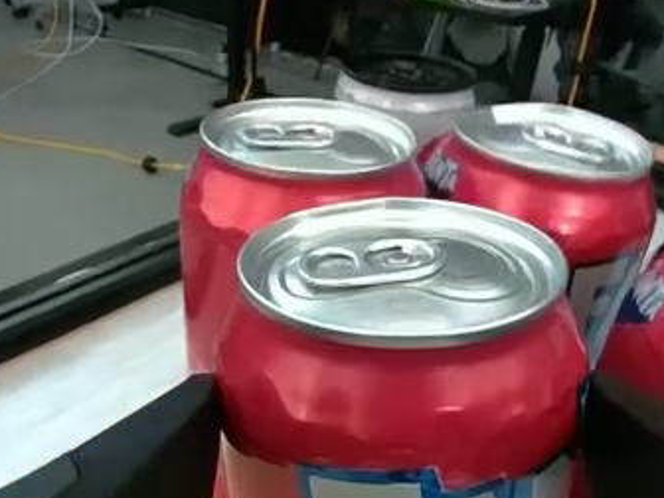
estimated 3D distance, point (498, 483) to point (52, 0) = 4675 millimeters
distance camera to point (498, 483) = 90 millimeters
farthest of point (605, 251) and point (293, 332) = point (605, 251)
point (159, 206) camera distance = 2304 millimeters
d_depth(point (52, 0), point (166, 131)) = 1200 millimeters
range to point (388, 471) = 88 millimeters
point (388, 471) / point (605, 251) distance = 98 millimeters
